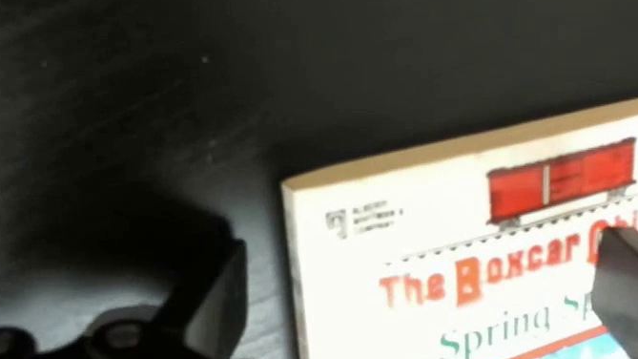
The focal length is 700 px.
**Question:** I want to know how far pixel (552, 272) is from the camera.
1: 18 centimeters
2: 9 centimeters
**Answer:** 1: 18 centimeters

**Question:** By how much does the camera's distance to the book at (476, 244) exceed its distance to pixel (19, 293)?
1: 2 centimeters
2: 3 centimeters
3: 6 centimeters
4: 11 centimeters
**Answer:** 2: 3 centimeters

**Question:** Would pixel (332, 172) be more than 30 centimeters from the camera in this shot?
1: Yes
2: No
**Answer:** 2: No

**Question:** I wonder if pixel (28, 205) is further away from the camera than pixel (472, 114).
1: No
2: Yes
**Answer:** 1: No

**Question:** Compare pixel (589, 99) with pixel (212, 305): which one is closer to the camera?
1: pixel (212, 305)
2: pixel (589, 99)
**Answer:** 1: pixel (212, 305)

